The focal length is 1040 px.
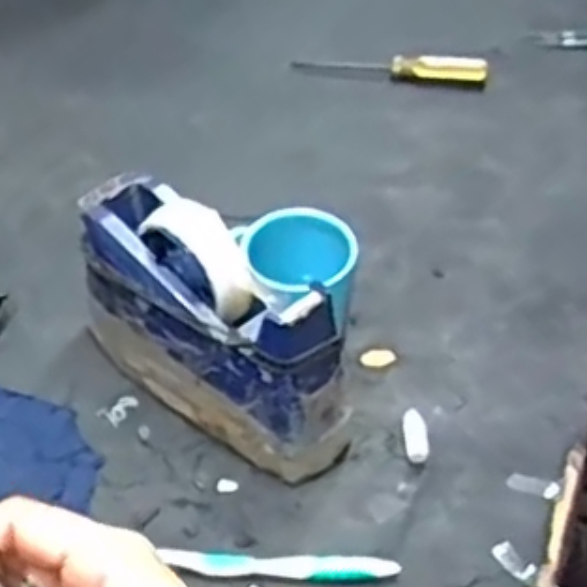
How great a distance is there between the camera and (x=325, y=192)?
84.0 centimetres

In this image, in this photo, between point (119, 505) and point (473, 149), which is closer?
point (119, 505)

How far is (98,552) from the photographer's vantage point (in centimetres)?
32.5

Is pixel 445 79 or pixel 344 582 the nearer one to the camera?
pixel 344 582

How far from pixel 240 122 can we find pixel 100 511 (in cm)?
40.8

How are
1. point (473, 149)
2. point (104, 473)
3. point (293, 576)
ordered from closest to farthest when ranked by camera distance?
1. point (293, 576)
2. point (104, 473)
3. point (473, 149)

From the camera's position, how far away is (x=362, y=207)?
823mm

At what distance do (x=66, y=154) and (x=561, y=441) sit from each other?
18.55 inches

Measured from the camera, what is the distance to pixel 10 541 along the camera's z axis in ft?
1.07

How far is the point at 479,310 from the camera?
2.564ft

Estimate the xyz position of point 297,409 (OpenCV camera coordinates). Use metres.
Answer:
(0.001, 0.068, 0.612)

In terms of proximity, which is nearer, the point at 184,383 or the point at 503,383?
the point at 184,383

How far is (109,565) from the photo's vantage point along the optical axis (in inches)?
12.68

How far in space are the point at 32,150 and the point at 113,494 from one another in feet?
1.25

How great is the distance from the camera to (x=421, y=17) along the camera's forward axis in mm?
1031

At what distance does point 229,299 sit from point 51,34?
0.52 m

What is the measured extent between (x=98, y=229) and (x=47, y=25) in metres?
0.47

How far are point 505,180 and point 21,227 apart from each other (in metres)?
0.40

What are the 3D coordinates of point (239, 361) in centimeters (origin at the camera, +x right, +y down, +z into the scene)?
(-3.3, 4.0, 61.5)

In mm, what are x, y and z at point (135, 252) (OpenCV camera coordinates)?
(-100, -26, 652)

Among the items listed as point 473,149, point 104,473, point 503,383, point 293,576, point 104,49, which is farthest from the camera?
point 104,49

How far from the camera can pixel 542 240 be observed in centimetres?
81.6

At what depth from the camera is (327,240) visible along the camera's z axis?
0.70m
